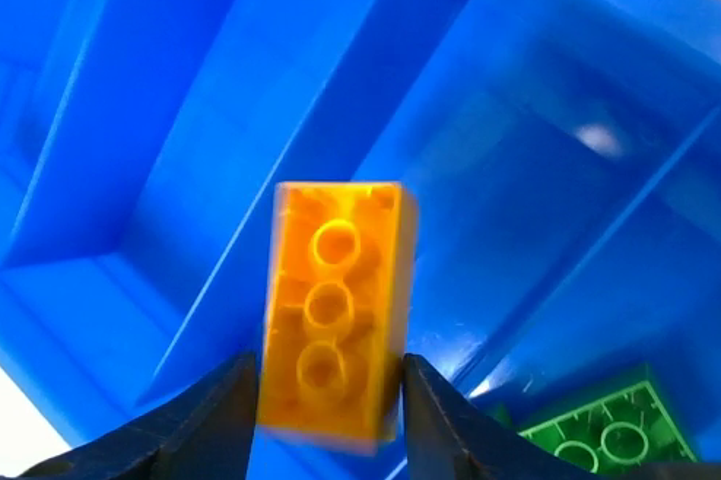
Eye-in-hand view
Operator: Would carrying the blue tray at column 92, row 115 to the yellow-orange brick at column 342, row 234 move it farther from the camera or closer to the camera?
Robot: Closer
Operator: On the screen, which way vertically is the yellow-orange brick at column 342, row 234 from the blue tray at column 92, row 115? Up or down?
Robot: Down
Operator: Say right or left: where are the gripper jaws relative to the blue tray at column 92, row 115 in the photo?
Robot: Right
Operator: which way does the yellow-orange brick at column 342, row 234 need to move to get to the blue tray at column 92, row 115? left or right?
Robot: Left
